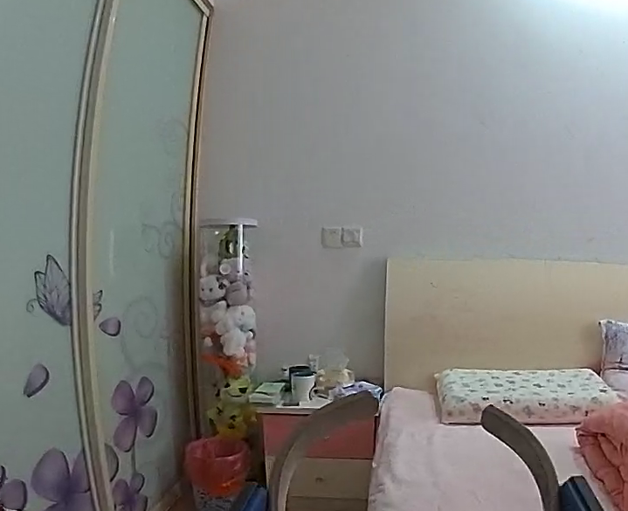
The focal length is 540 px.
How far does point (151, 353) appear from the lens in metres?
2.02

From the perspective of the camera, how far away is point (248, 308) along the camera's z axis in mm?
2200

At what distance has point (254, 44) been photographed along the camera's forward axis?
2.43 m

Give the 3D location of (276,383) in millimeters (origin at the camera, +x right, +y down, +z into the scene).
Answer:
(-159, 512, 2155)

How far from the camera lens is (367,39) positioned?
2.34 metres

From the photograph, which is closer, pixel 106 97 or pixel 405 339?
pixel 106 97

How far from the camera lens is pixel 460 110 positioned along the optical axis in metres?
2.26

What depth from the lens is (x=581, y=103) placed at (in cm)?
216.2

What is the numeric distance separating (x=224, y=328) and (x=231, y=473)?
22.73 inches

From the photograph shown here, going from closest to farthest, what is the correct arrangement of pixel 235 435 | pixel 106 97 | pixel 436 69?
pixel 106 97 < pixel 235 435 < pixel 436 69

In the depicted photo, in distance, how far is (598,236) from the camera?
83.55 inches

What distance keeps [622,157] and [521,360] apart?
1.04 m

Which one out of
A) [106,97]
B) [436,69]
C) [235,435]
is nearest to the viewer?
[106,97]

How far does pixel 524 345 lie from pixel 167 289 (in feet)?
4.91

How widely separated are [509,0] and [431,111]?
0.70 metres

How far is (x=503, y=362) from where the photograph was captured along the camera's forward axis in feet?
6.86

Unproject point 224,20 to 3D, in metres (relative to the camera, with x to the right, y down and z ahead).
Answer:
(-0.477, -1.161, 2.465)

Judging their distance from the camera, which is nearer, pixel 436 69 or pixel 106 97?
pixel 106 97

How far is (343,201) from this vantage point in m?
2.33

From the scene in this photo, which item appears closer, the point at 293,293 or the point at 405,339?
the point at 405,339

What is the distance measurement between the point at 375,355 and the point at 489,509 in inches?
47.59

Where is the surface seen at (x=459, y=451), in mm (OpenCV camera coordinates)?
(420, 569, 1461)

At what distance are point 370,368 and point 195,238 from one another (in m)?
0.97
